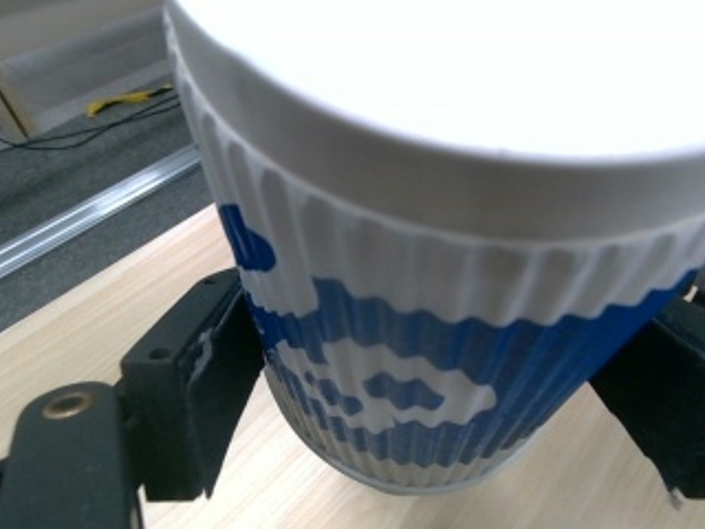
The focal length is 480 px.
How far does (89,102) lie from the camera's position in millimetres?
1604

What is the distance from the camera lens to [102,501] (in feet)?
0.17

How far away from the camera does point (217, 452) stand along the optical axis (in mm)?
79

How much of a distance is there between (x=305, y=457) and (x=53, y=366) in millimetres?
244

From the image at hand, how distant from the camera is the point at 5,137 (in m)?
1.46

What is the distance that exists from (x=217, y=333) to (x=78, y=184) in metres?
1.55

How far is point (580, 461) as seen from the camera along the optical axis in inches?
16.68

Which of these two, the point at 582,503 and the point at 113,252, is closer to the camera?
the point at 582,503

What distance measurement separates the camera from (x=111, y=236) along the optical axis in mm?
1306

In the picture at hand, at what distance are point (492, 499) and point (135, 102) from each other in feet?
5.45

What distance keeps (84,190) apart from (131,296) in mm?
1073

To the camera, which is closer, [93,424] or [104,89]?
[93,424]

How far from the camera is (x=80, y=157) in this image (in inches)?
57.56

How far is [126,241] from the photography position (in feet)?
4.27

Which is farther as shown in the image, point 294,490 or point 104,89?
point 104,89

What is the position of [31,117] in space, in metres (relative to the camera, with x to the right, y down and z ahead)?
(-0.993, -0.455, 1.523)

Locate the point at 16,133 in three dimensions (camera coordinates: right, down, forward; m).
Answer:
(-1.000, -0.391, 1.466)

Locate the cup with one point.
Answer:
(404,331)
